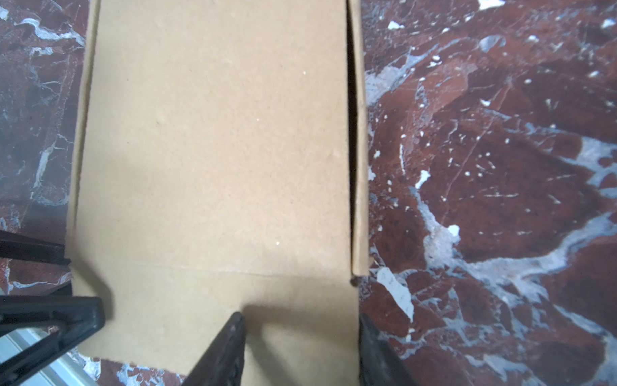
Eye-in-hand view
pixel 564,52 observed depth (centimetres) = 12.2
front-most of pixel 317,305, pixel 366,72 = pixel 317,305
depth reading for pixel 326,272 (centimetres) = 8.5
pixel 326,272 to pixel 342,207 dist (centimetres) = 2.3
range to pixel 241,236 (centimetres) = 9.3
